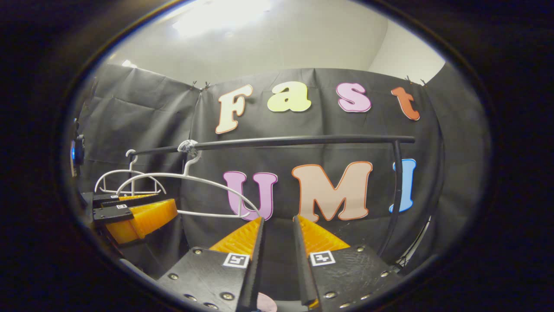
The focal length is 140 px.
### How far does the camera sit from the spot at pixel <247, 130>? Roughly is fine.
Around 69 cm

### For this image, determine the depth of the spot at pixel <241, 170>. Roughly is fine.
Around 65 cm

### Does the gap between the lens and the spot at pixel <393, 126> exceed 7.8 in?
Yes

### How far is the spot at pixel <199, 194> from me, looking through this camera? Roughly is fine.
Around 64 cm

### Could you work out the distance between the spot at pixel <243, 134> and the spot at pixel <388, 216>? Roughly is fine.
Around 85 cm

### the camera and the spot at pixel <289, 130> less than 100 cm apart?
Yes

